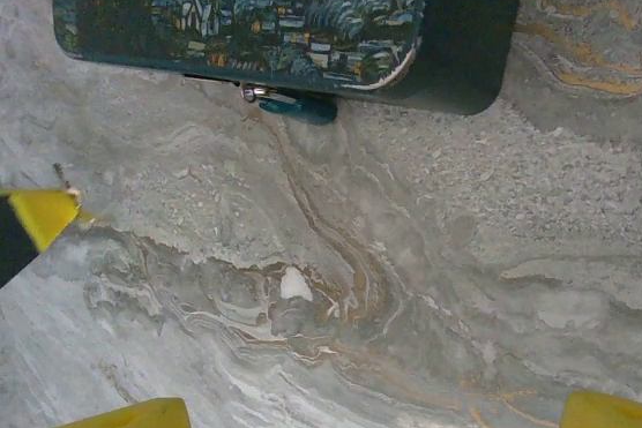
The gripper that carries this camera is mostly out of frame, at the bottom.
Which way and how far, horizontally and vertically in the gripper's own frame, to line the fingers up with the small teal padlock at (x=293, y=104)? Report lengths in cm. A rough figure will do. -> Left 3 centimetres, up 4 centimetres.
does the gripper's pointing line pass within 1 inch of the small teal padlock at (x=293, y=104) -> No.
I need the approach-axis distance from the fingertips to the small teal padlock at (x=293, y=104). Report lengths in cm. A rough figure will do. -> 12 centimetres.
